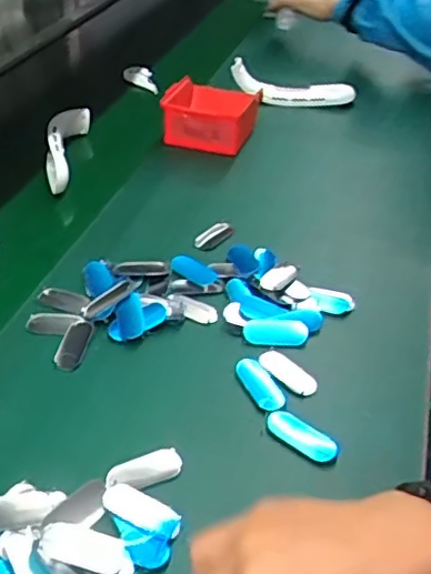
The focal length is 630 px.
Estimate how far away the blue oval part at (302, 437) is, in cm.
50.0
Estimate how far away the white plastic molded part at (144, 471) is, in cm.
47.9
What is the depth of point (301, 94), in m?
0.995
